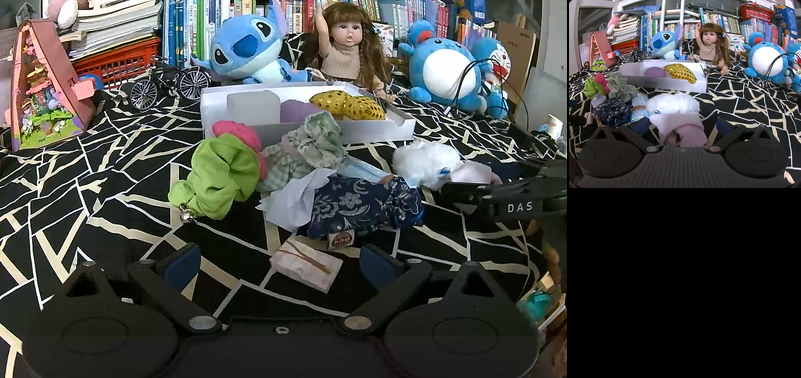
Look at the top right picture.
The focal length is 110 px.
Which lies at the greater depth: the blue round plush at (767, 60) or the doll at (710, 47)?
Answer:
The doll.
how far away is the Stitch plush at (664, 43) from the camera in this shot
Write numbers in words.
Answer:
Four hundred thirty-six millimetres.
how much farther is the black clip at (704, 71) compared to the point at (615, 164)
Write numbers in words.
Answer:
Two hundred ninety-three millimetres.
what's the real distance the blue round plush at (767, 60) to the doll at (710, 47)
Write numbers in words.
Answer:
Two hundred fifty-seven millimetres.
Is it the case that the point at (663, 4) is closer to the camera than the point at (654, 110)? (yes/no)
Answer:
No.
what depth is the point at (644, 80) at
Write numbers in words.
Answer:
Two hundred eighty-four millimetres.
